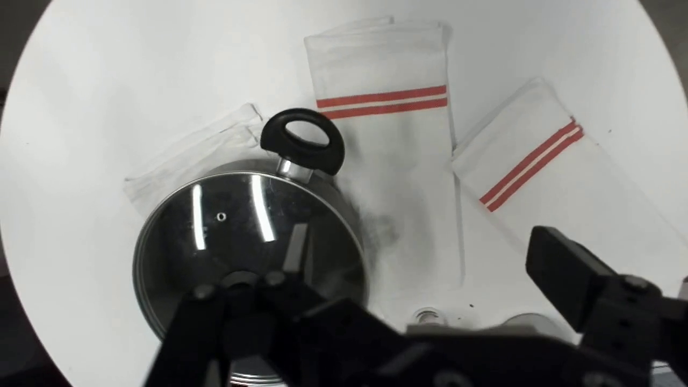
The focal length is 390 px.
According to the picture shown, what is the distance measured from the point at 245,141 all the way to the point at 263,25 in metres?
0.133

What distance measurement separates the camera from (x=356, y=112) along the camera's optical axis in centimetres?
46.3

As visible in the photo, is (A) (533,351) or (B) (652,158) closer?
(A) (533,351)

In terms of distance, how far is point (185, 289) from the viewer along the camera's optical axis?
1.340 ft

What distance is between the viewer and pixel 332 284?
40.2 cm

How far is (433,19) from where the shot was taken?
0.437m

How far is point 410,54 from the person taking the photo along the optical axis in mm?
444

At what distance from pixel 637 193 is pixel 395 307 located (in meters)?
0.334

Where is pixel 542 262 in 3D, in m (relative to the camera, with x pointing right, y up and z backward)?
(0.075, -0.025, -0.150)

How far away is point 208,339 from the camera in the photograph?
0.294 feet

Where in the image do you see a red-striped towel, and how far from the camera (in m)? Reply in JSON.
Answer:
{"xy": [389, 167], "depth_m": 0.484}

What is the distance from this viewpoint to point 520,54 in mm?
446

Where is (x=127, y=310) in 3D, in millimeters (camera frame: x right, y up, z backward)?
(-302, -159, -545)

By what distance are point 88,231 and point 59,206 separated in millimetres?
46

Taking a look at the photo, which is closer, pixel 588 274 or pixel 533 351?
pixel 533 351

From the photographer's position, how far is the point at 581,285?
0.128m

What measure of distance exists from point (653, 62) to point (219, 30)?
0.491 metres

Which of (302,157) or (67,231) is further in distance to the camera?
(67,231)
